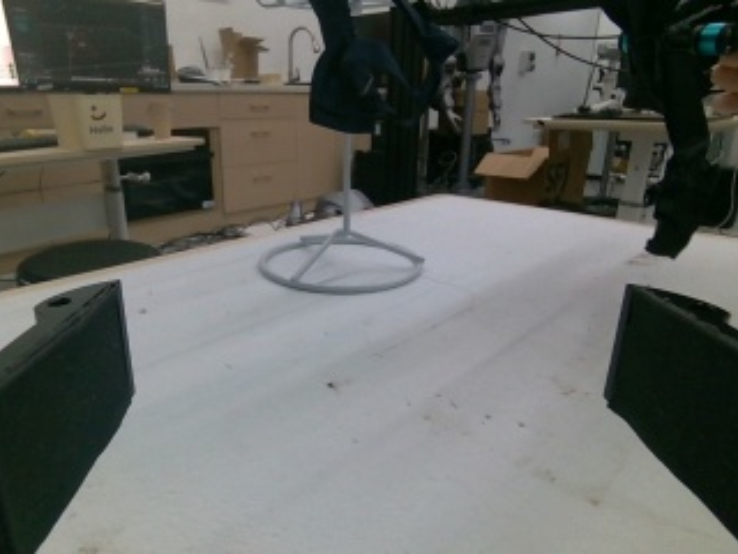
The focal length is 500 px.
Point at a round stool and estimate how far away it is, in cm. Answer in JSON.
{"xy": [81, 257], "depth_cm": 116.4}
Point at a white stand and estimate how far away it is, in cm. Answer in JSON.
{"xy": [344, 236], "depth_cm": 47.2}
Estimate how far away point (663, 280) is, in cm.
39.2
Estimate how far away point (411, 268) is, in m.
0.41
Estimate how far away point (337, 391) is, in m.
0.24
